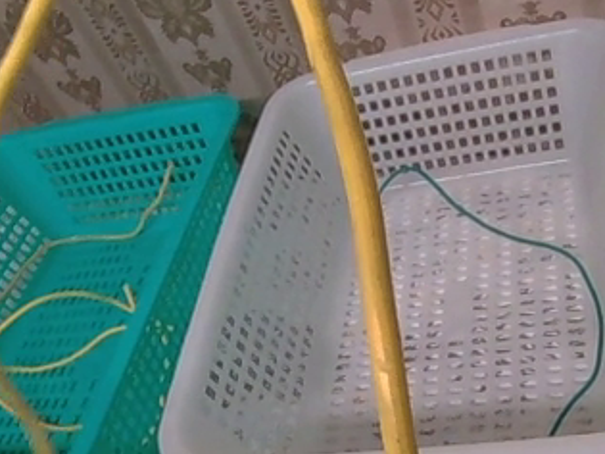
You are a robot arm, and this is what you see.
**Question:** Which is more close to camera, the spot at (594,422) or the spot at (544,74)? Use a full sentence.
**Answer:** Of the two, the spot at (594,422) and the spot at (544,74), the one nearest the camera is the spot at (594,422).

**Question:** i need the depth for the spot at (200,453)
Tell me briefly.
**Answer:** The spot at (200,453) sits 15.2 in from the camera.

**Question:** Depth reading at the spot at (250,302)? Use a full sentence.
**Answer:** The distance between the camera and the spot at (250,302) comes out to 18.8 in.

